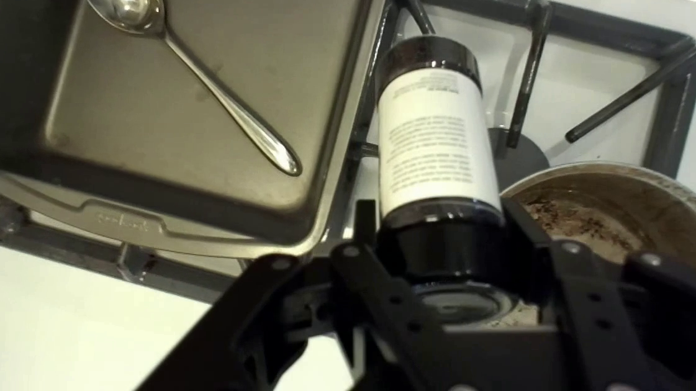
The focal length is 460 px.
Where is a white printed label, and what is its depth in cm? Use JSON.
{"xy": [436, 159], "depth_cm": 14.4}
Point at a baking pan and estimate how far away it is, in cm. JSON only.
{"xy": [100, 137], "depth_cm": 30.0}
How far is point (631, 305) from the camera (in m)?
0.111
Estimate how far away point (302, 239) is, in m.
0.245
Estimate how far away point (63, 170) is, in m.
0.279
